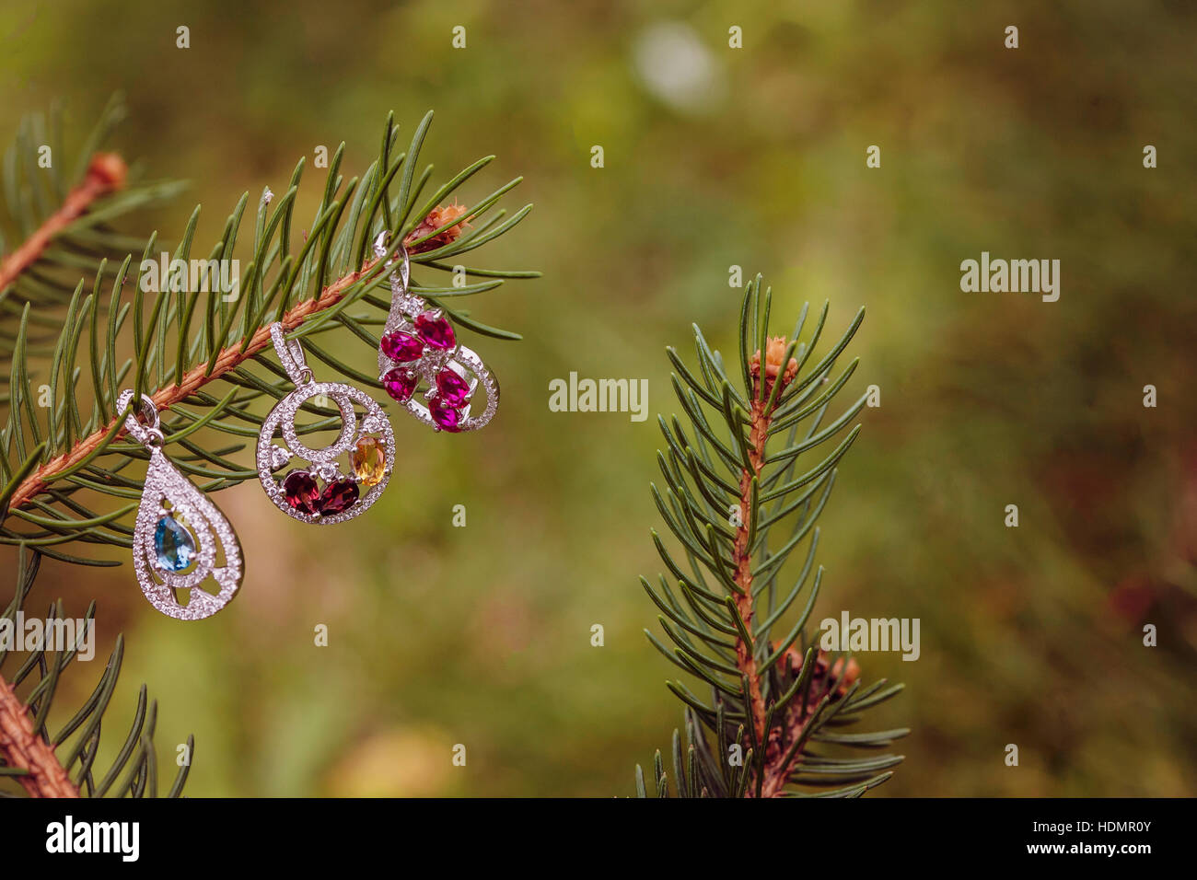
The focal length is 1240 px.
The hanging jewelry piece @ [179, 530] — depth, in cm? 15.3 cm from the camera.
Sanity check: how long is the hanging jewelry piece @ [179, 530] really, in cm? Somewhere around 3.0 cm.
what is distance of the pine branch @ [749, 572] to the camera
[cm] Its depth is about 15.9 cm.
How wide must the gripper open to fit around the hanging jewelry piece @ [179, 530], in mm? Around 12 mm across.
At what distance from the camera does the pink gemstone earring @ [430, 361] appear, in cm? Estimated at 16.8 cm.
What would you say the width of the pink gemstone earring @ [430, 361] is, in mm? Somewhere near 12 mm.
